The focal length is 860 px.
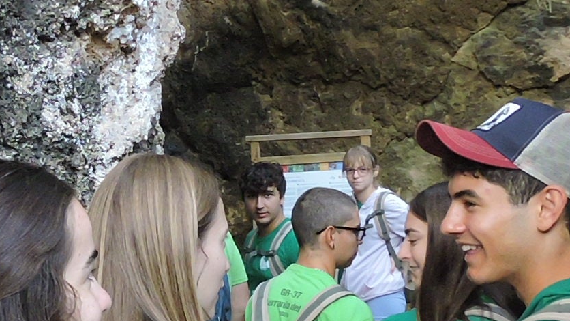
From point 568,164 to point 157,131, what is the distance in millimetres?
1874

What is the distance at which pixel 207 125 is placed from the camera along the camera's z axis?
7.90m

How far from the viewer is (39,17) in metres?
2.98

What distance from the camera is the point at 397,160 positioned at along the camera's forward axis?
7560 mm

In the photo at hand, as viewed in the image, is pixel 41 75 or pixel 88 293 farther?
pixel 41 75

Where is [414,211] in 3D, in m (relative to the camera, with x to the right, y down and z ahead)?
(0.48, 0.20, 3.36)

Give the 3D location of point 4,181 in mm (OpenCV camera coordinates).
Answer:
(-459, 31, 1365)

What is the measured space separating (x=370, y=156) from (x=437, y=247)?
133 inches

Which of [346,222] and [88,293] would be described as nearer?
[88,293]

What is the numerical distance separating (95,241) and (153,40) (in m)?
1.63

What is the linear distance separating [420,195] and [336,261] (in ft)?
2.60

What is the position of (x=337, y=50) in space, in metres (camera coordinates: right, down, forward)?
(0.43, -0.93, 7.61)

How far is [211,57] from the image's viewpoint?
788 cm

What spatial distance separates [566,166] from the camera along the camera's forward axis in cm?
204

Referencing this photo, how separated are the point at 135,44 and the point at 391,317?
1369 mm

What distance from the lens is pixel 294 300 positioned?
330 centimetres

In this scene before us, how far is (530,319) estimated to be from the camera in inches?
70.8

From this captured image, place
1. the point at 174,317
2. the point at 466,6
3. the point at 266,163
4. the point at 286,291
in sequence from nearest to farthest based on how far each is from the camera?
the point at 174,317, the point at 286,291, the point at 266,163, the point at 466,6

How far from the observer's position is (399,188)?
7457 mm

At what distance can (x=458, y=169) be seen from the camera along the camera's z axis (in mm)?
2167

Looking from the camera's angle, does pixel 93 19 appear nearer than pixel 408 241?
Yes

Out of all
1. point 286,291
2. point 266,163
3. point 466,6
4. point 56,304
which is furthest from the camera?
point 466,6

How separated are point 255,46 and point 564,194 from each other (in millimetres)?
6007
